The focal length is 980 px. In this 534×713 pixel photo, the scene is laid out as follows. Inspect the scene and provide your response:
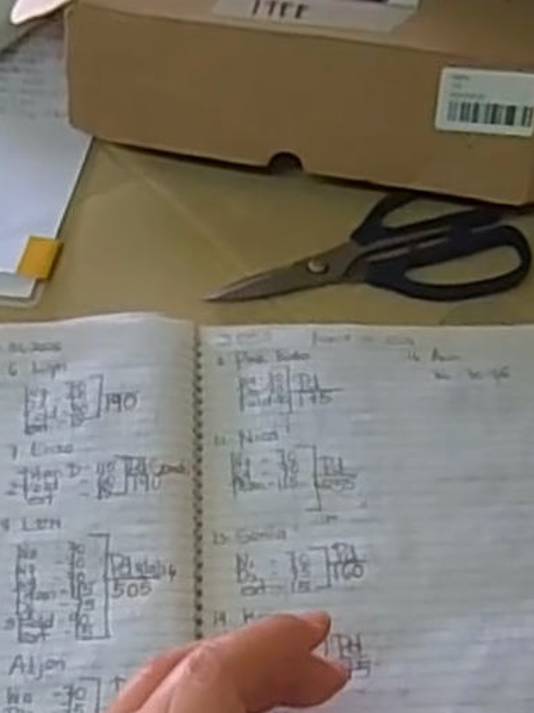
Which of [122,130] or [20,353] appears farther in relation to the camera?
[122,130]

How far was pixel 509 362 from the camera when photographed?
0.47m

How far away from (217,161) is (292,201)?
5.0 centimetres

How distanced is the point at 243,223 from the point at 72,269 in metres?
0.10

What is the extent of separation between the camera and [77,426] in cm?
43.8

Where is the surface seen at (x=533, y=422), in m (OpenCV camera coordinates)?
(0.122, 0.030, 0.448)

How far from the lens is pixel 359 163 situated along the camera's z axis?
0.55 metres

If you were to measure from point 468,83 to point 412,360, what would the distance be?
15.3cm

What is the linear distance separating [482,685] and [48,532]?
0.19m

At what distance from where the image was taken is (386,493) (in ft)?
1.39

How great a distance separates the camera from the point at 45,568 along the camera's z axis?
402 mm

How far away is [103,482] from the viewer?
0.42m

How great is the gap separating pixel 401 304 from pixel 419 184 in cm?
7.3

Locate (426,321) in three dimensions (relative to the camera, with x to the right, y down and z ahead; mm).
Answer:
(82, -17, 506)

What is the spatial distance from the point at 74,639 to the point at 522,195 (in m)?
0.32

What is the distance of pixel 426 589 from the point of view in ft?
1.31

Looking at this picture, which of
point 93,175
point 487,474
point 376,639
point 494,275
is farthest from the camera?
point 93,175

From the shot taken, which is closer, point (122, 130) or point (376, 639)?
point (376, 639)

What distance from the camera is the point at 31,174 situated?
0.57 metres

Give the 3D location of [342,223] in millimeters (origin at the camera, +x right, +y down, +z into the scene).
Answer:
(41, -71, 538)

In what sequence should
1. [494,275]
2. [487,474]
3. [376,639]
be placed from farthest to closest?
[494,275], [487,474], [376,639]

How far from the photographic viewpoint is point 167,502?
0.42 metres
